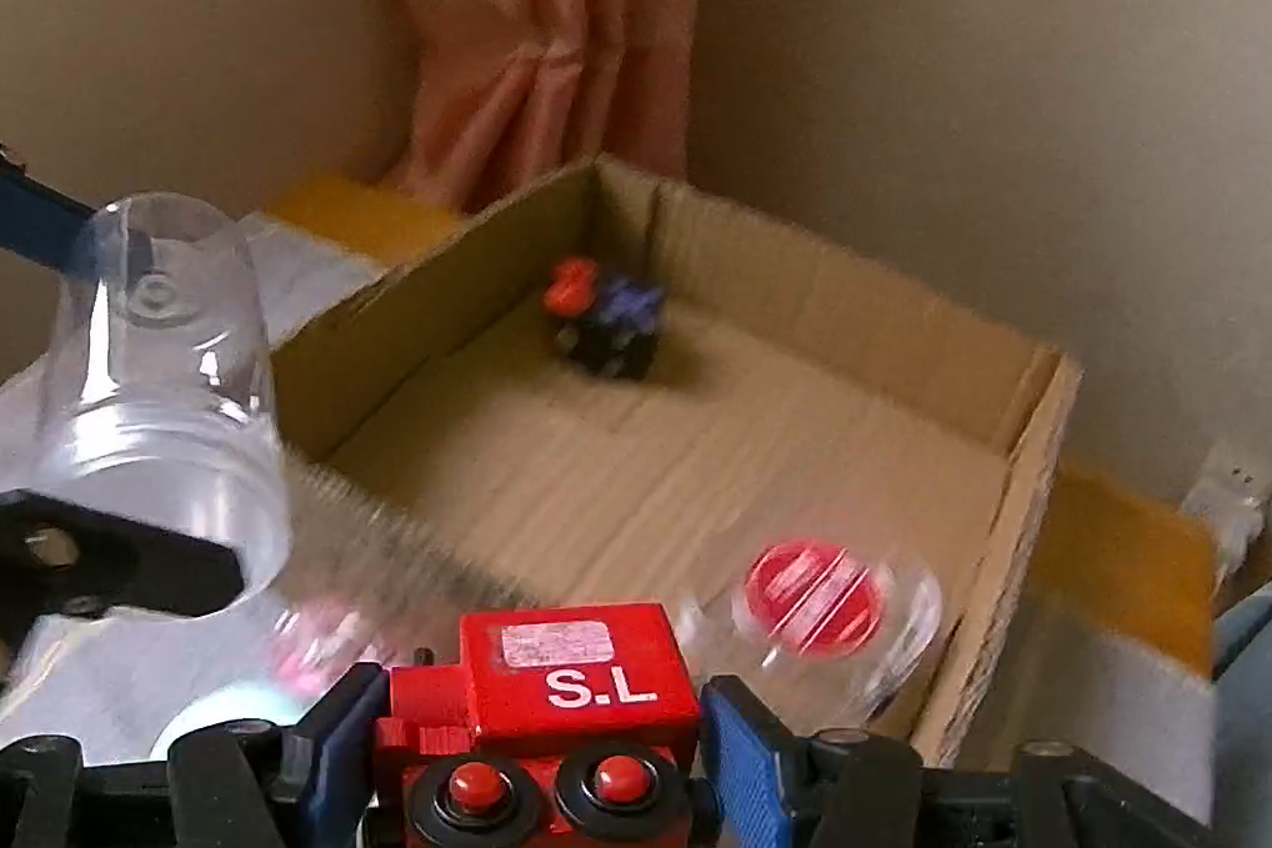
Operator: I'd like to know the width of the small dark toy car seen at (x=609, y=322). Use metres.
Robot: 0.053
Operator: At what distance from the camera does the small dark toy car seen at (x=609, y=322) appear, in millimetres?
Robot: 393
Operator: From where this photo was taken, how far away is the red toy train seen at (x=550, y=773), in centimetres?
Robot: 12.4
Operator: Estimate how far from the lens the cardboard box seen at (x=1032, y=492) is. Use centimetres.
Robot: 29.7
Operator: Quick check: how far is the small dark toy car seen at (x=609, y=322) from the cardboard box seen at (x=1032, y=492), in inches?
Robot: 7.4
